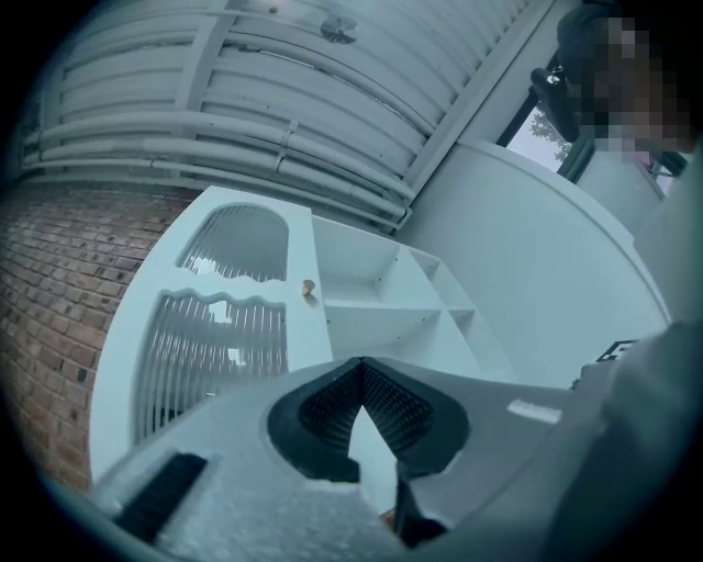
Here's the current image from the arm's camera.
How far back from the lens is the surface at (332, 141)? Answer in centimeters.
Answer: 108 cm
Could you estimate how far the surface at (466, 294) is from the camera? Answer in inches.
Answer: 27 in
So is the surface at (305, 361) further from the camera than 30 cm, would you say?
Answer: no
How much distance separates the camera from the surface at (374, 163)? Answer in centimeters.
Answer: 129 cm
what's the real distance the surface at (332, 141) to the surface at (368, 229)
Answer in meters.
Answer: 0.80 m
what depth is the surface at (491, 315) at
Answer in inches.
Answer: 31 in
